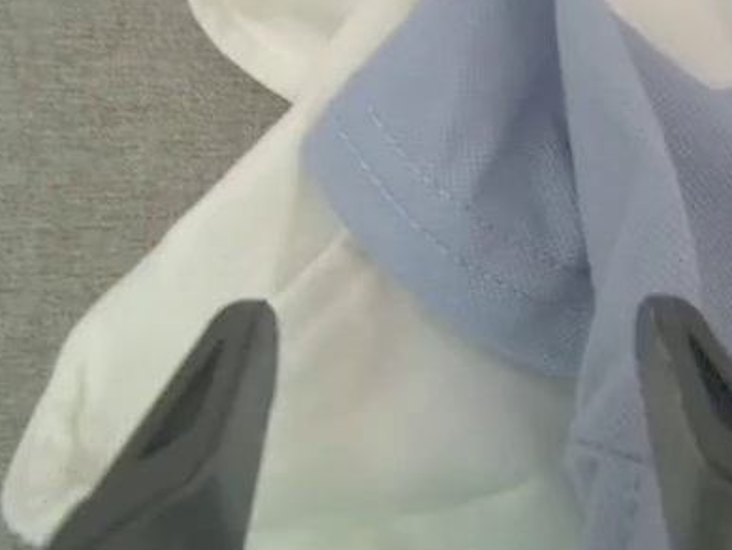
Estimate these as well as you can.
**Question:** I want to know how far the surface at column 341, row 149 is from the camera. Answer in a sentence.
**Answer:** It's 14.0 centimetres away.

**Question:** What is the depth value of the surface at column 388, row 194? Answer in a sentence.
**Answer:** It's 13.8 centimetres away.

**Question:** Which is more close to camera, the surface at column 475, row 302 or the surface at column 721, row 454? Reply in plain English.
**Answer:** The surface at column 721, row 454, by the look of it.

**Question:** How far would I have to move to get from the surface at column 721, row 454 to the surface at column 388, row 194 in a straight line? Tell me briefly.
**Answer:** Roughly 7.0 centimetres.

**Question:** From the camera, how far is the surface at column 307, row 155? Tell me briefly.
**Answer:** 14.3 centimetres, roughly.

